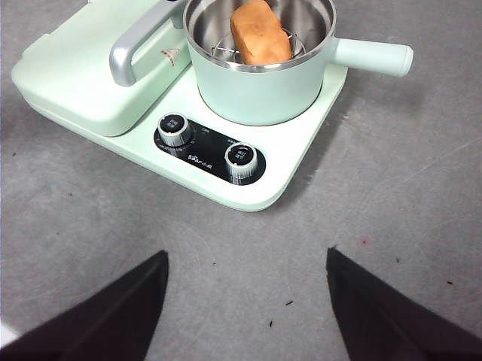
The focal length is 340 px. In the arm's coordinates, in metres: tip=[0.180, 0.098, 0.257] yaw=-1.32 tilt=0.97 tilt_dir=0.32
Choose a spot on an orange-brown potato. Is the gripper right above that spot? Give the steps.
Orange-brown potato: pixel (260, 34)
Spot straight below the gripper: (269, 352)
Gap right in the image ≈ 0.003 m
Gap up in the image ≈ 0.272 m
Image right, in the arm's axes = (cos(yaw), sin(yaw)) = (cos(-1.32), sin(-1.32)) = (0.248, -0.969)
Image up, in the arm's axes = (-sin(yaw), cos(yaw)) = (0.969, 0.248)
Move = gap right · image right + gap up · image up = 0.003 · (0.248, -0.969) + 0.272 · (0.969, 0.248) = (0.264, 0.065) m
New position = tip + move = (0.180, 0.098) + (0.264, 0.065) = (0.444, 0.163) m
Distance to move = √(0.264² + 0.065²) = 0.272 m
Lined up (within 0.02 m)? 0.272 ≥ 0.02, so no
